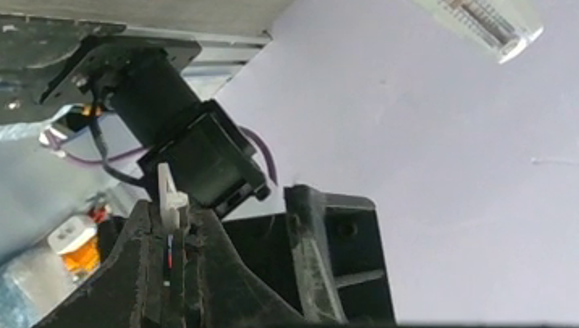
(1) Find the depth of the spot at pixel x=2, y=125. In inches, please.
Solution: about 19.4 inches
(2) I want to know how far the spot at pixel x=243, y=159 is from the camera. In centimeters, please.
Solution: about 53.5 centimeters
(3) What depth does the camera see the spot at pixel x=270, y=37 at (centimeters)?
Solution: about 86.2 centimeters
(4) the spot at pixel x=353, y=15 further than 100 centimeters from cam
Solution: no
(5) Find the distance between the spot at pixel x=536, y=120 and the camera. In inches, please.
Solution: about 31.3 inches
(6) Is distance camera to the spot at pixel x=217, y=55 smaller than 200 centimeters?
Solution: yes
